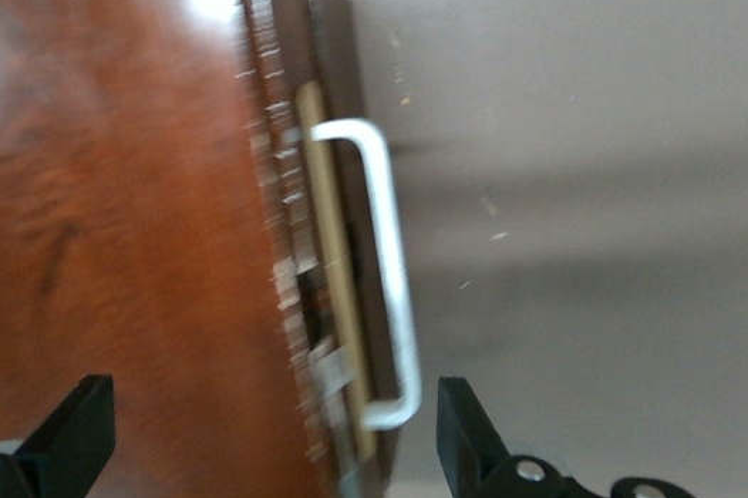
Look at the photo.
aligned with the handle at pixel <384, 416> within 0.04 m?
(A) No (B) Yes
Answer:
(A) No
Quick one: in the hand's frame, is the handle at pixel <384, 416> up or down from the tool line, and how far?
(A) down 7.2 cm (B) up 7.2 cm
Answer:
(A) down 7.2 cm
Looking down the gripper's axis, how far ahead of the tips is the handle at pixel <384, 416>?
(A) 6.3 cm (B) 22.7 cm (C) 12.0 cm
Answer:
(C) 12.0 cm
